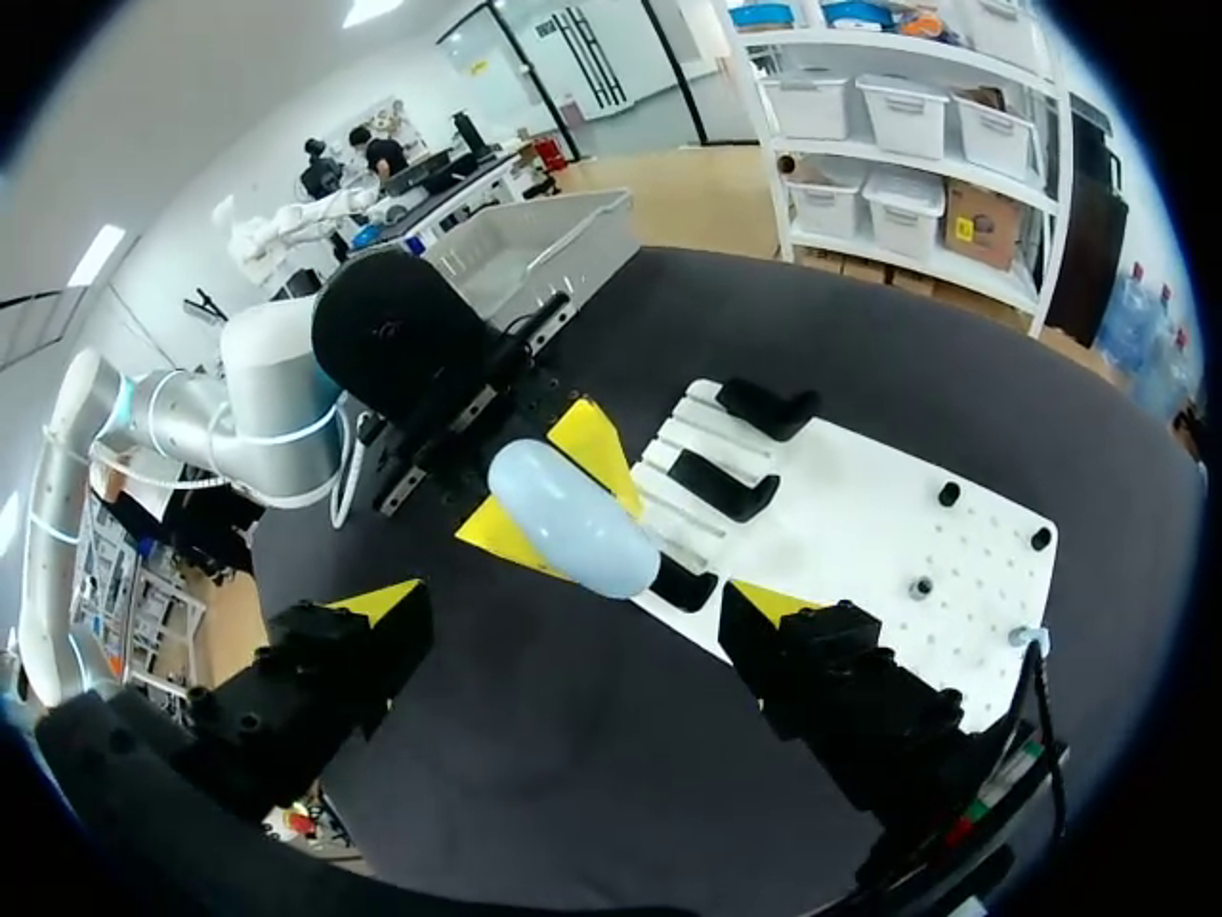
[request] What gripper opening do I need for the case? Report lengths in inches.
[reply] 0.9 inches
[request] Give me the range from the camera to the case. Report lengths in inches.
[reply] 3.9 inches
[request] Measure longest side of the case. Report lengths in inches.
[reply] 2.2 inches
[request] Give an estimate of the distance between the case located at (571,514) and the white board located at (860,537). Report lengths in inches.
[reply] 7.0 inches
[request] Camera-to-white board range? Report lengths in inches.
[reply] 7.2 inches
